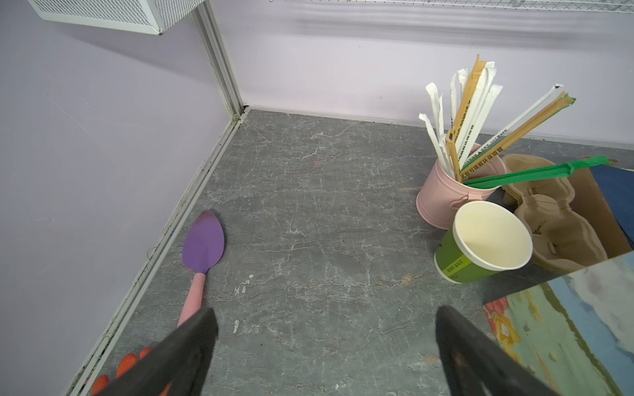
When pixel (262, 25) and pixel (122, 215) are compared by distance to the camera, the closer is pixel (122, 215).
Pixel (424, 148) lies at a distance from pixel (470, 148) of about 17.1 cm.
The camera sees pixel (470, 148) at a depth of 34.7 cm.
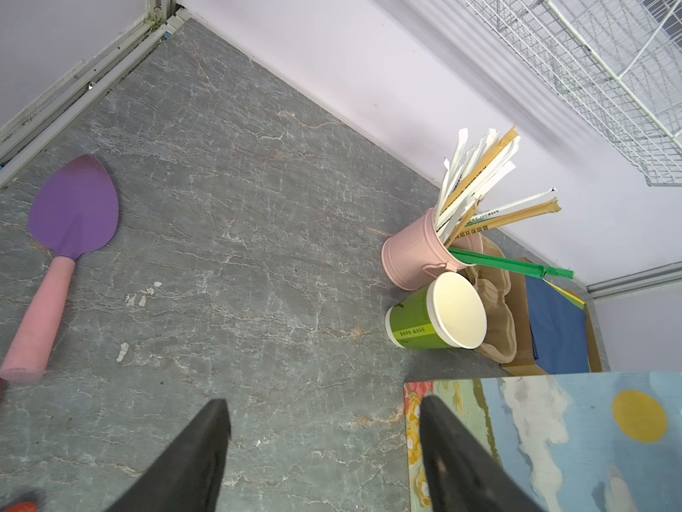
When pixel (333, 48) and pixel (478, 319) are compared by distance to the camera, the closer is pixel (478, 319).
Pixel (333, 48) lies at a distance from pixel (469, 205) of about 34.3 cm.
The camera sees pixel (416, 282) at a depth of 45.4 cm.
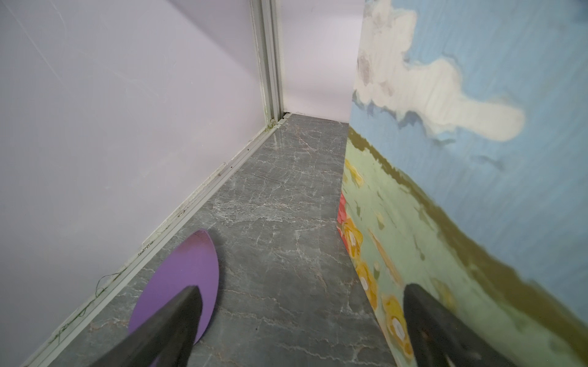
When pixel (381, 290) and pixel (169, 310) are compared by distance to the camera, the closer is pixel (169, 310).
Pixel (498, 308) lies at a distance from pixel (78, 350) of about 28.4 cm.
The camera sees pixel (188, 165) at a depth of 33.0 cm.
